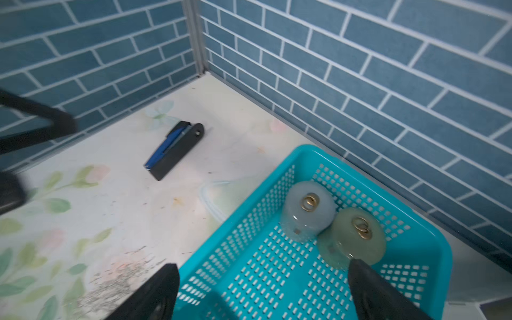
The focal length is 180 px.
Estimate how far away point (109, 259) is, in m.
0.31
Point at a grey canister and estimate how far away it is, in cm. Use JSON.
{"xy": [307, 211], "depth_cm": 28.7}
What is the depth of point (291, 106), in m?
0.56
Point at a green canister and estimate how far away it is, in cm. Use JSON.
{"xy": [357, 235], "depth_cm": 27.4}
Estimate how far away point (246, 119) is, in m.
0.53
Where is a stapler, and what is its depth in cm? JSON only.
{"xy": [175, 149], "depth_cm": 41.1}
